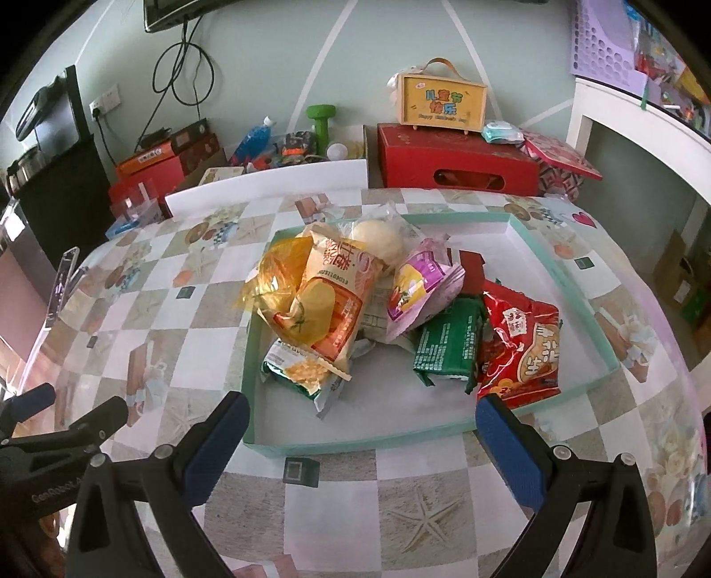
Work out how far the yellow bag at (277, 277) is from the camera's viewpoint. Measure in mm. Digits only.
183
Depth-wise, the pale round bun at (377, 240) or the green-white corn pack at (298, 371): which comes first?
green-white corn pack
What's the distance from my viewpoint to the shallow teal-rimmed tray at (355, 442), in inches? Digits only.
6
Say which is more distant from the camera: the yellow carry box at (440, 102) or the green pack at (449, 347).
yellow carry box
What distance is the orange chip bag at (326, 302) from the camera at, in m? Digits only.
0.16
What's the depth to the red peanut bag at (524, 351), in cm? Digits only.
14
